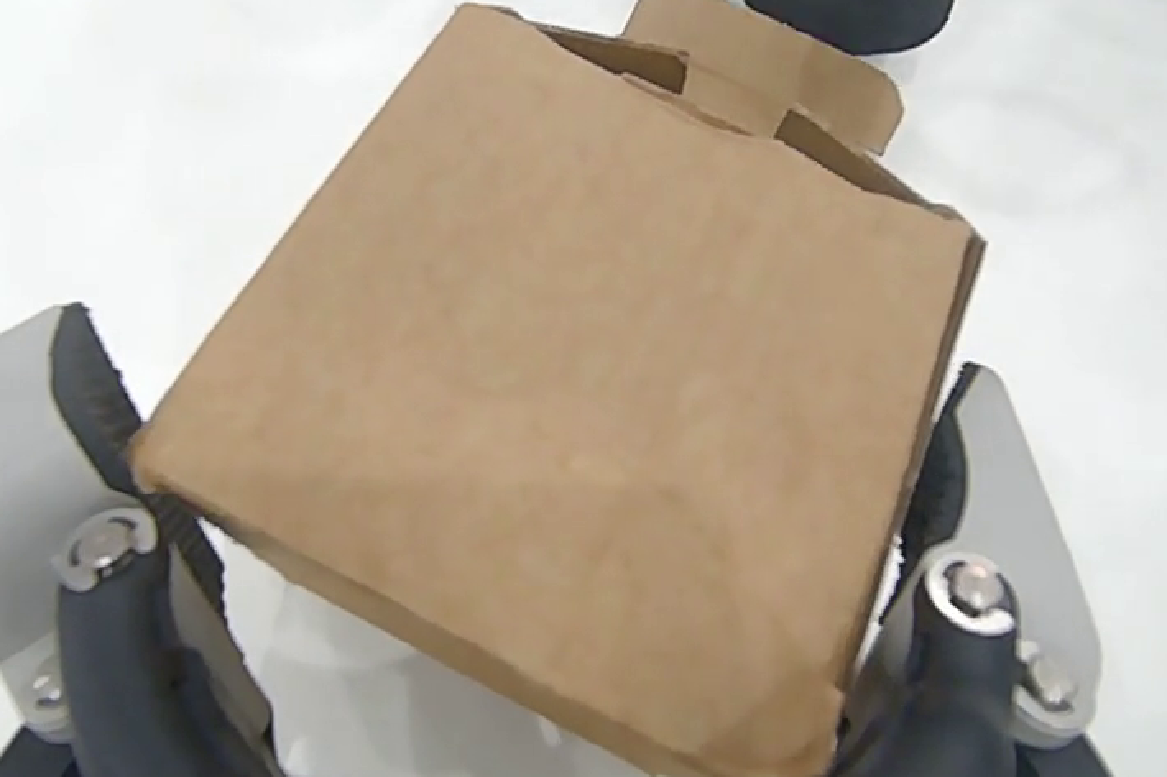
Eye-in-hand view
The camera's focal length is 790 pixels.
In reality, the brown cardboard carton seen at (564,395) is 8.1 cm wide.
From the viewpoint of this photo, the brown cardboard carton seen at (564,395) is 9.1 cm away.
